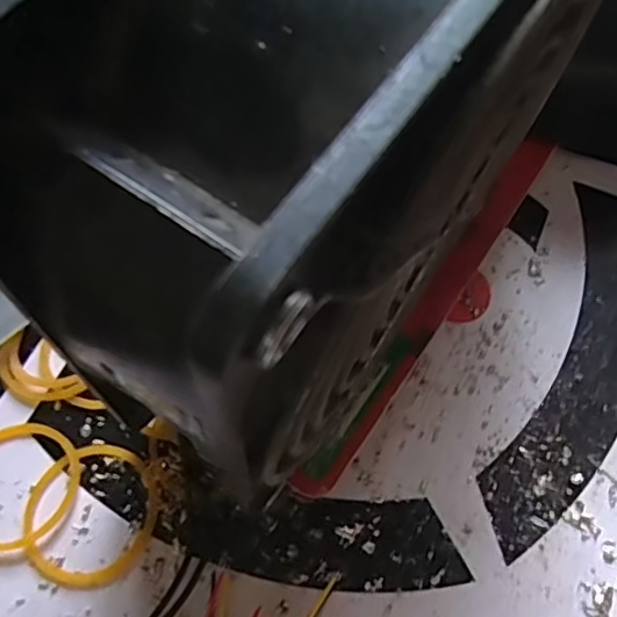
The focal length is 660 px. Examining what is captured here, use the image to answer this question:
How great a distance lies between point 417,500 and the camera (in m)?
0.162

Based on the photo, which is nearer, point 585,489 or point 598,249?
point 585,489

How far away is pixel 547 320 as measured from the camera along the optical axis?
0.181 meters

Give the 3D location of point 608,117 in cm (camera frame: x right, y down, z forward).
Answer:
(9.0, -5.8, 19.3)

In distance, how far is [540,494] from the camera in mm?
162

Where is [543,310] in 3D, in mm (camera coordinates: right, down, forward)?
(66, 1, 182)

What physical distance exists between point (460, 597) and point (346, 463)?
0.132 ft

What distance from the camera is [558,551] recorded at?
6.13 inches

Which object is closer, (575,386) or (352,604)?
(352,604)

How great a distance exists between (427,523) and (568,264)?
3.34 inches

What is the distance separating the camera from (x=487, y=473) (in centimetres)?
16.5

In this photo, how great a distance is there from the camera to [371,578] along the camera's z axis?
0.155 metres

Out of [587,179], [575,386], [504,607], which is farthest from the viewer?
[587,179]

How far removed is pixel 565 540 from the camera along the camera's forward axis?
0.514 ft

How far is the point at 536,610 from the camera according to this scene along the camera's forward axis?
0.149 metres

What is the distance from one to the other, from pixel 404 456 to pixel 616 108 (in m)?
0.120

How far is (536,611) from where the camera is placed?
0.490ft

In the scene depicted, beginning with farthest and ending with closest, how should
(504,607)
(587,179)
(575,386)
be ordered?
(587,179) → (575,386) → (504,607)

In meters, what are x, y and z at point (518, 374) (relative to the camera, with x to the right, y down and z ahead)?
(0.057, 0.018, 0.175)

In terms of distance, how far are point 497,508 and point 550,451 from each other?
20 millimetres

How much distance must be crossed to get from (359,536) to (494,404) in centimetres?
4.8

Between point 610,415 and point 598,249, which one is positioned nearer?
point 610,415
